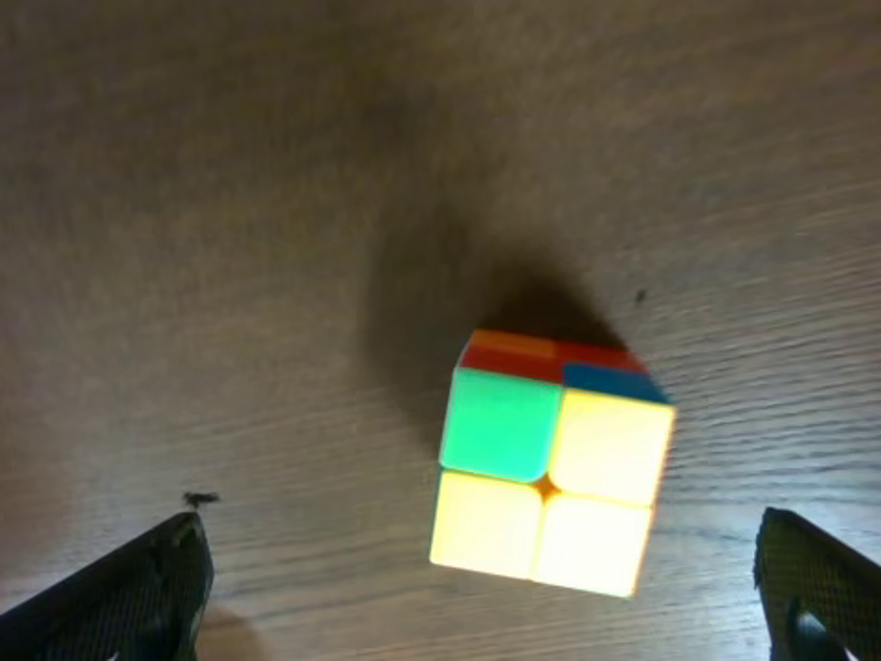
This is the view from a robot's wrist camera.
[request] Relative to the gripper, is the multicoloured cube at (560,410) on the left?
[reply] no
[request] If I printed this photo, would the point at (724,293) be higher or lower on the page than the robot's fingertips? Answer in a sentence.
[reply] The point at (724,293) is higher in the photo.
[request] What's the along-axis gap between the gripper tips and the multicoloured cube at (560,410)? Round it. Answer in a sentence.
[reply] The remaining forward travel before the fingers are even with the multicoloured cube at (560,410) is 4 cm.
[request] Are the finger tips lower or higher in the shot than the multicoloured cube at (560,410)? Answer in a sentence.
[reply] The finger tips are lower in the shot.
